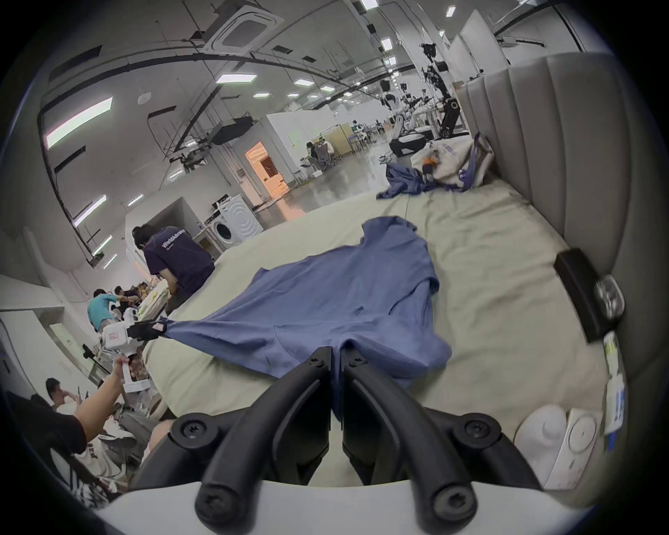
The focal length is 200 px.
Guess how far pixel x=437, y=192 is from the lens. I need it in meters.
The camera is 0.60 m from pixel x=437, y=192.
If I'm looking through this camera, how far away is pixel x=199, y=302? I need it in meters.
0.91 m from the camera.
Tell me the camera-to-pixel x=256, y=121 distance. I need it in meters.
It's roughly 5.70 m from the lens.
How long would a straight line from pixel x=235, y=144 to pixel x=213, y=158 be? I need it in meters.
Around 1.06 m.
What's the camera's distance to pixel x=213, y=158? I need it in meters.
That's 6.32 m.
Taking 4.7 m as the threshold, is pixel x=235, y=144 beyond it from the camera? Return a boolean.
True
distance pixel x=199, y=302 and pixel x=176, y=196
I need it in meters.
Best guess: 7.44 m.
